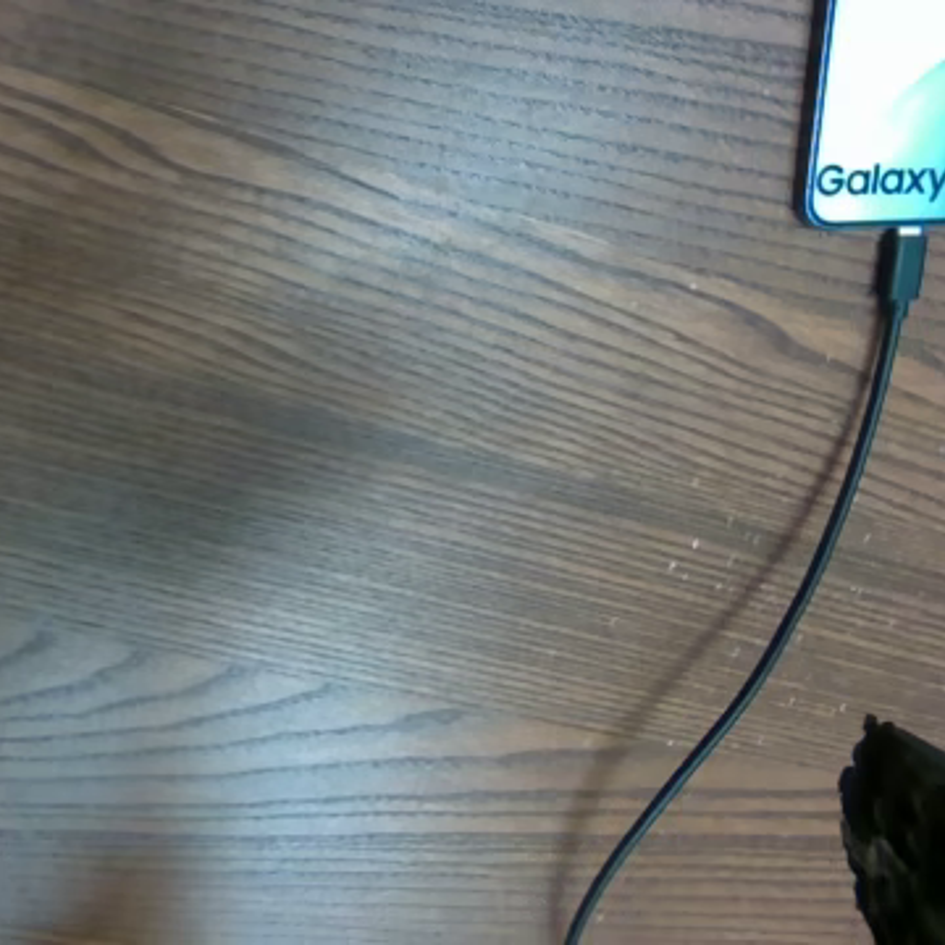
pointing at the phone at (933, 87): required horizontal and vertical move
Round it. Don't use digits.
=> right by sixteen centimetres; up by seven centimetres
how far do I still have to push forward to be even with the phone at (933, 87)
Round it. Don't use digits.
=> twenty centimetres
